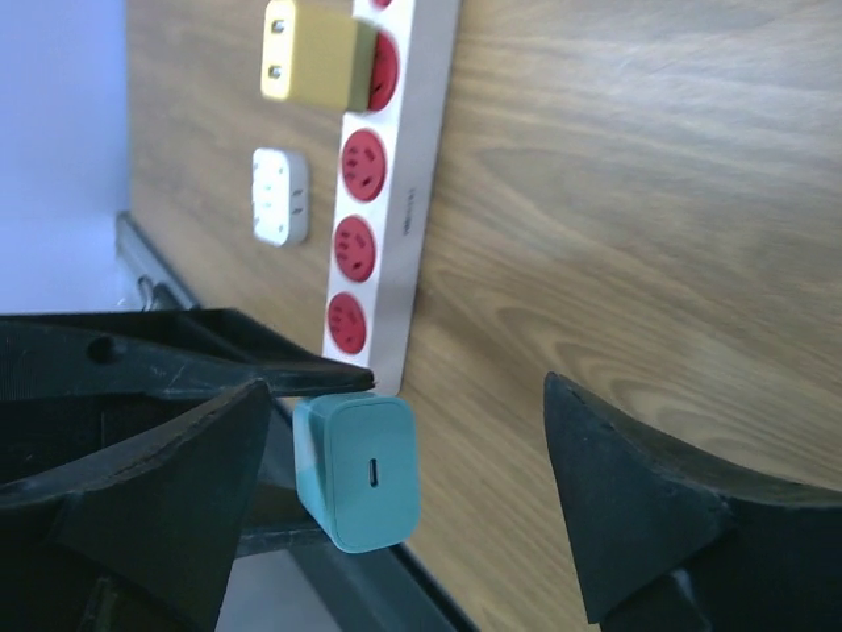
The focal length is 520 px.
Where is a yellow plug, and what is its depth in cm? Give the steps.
Position in the image: (317, 49)
Edges: (263, 49), (372, 61)
Apparent size = √((372 − 263)² + (61 − 49)²) = 110 px
Real size ≈ 4.9 cm
Depth = focal length × real size ÷ apparent size = 520 × 4.9 ÷ 110 = 23.2 cm
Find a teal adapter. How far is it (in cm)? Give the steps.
Position in the image: (358, 486)
Edges: (352, 394), (361, 551)
Apparent size = √((361 − 352)² + (551 − 394)²) = 157 px
Real size ≈ 4.4 cm
Depth = focal length × real size ÷ apparent size = 520 × 4.4 ÷ 157 = 14.6 cm
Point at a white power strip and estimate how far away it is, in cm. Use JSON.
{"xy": [370, 292], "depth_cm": 28.2}
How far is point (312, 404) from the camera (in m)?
0.160
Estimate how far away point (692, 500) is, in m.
0.064
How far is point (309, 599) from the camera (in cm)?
47.0
